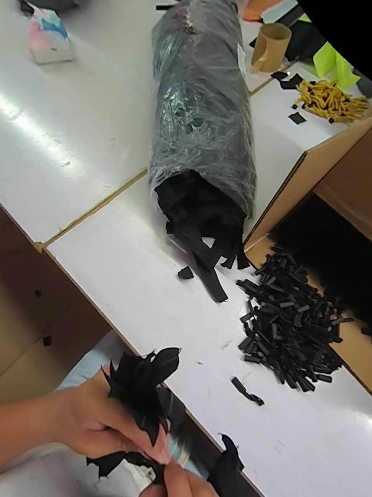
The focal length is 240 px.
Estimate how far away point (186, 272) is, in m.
0.435
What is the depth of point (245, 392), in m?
0.366
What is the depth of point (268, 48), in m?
0.604
